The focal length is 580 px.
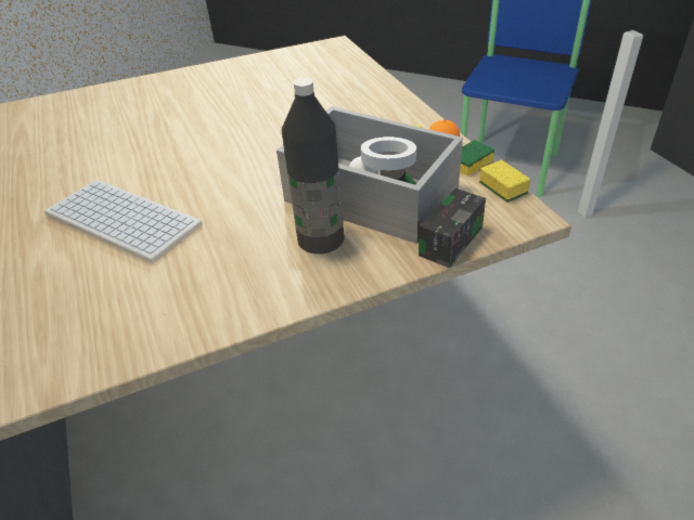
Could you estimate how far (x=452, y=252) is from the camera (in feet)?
3.27

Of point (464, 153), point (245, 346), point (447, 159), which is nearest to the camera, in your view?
point (245, 346)

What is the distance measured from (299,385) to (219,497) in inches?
16.68

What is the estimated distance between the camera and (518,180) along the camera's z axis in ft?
3.73

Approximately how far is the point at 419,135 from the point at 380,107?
36.2cm

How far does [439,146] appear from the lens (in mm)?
1137

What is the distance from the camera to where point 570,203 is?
8.421 feet

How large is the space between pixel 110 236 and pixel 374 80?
0.84 meters

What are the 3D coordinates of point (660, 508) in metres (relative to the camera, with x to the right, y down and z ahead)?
(0.851, 0.675, 1.529)

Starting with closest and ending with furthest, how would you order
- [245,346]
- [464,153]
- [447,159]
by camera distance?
1. [245,346]
2. [447,159]
3. [464,153]

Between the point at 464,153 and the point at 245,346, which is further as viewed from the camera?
the point at 464,153

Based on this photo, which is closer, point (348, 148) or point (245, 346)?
point (245, 346)

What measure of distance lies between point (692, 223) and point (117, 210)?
2.30 m

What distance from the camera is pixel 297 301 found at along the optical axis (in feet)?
3.19

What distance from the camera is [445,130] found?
4.106 feet

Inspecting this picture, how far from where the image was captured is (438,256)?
1.01m

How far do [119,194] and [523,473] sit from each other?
1293mm

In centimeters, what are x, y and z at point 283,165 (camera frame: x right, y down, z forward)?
(-12.2, -18.4, 112.5)

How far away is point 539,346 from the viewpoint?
197.0 cm

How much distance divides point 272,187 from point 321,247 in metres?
0.25

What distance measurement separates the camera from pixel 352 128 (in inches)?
48.21

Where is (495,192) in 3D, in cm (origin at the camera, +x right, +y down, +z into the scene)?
(30.2, -13.8, 116.6)
